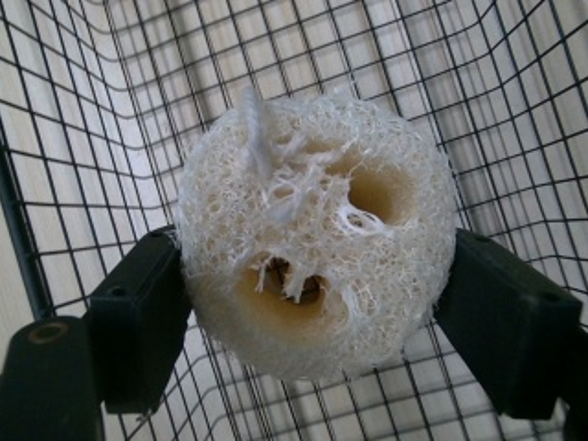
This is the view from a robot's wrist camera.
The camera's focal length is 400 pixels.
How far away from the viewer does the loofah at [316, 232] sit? About 7 centimeters from the camera.
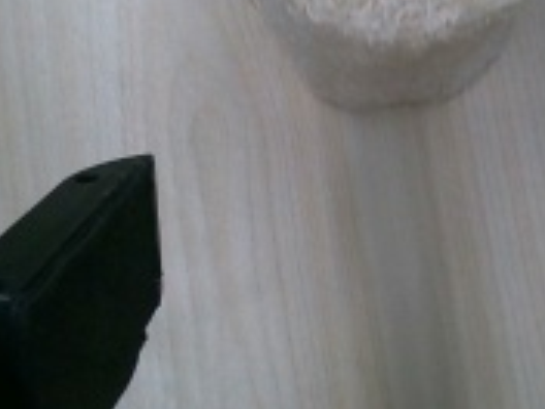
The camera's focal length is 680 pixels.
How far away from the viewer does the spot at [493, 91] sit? About 17 centimeters from the camera.
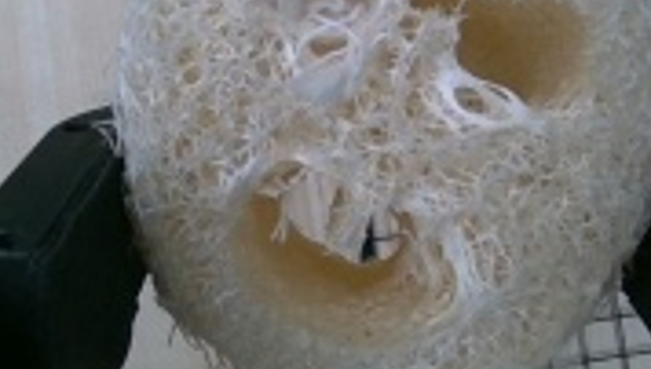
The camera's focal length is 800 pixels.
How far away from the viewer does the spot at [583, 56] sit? About 7 centimeters from the camera.
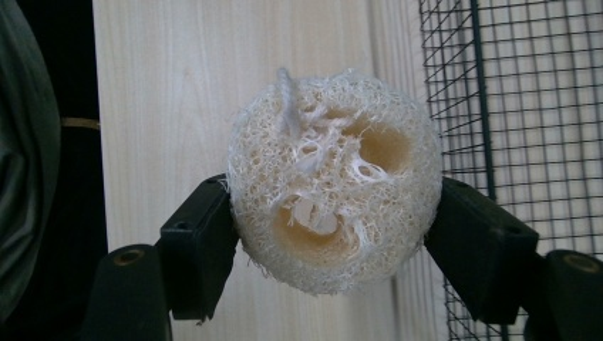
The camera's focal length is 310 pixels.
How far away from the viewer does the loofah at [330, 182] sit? About 7 centimeters from the camera.
